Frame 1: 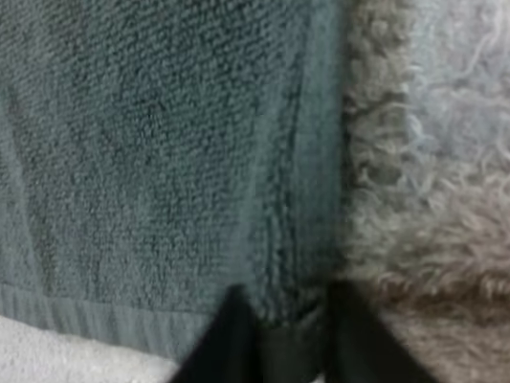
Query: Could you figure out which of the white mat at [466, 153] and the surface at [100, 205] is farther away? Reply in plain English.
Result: the surface at [100, 205]
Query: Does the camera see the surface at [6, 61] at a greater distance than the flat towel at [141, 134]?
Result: Yes.
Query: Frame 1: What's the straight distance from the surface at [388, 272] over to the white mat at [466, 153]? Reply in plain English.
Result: Roughly 3.0 centimetres.
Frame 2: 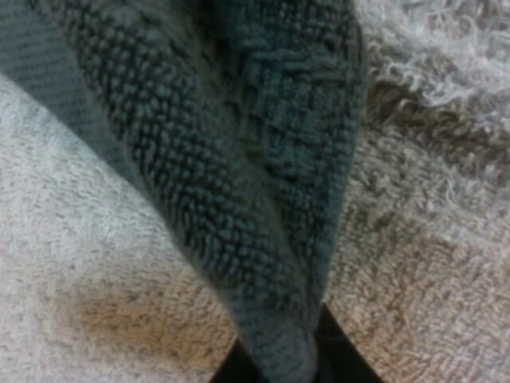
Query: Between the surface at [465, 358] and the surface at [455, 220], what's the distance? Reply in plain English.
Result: Approximately 3.9 centimetres.
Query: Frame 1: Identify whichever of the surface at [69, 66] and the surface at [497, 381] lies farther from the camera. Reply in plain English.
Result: The surface at [69, 66].
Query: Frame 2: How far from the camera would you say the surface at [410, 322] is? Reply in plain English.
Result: That's 12.9 centimetres.
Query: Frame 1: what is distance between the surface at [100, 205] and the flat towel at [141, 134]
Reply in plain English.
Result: Somewhere around 3.0 centimetres.
